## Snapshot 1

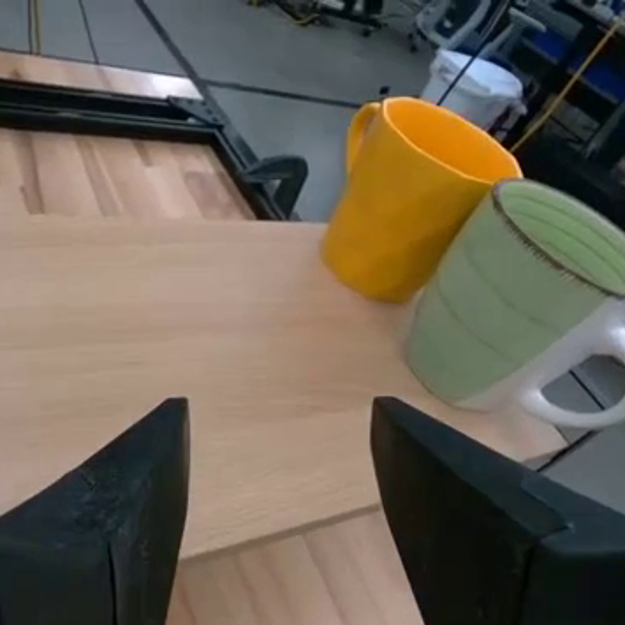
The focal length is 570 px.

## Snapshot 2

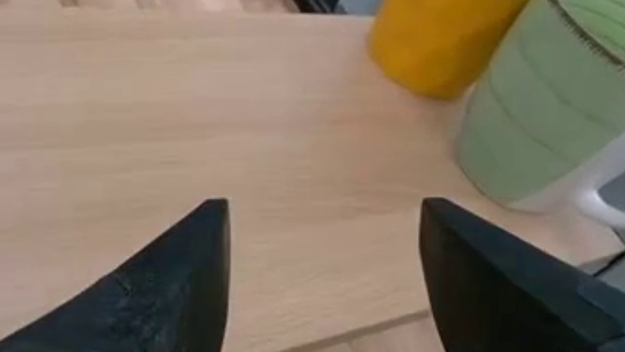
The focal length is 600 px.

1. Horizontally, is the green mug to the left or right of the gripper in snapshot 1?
right
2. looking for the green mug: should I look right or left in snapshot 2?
right
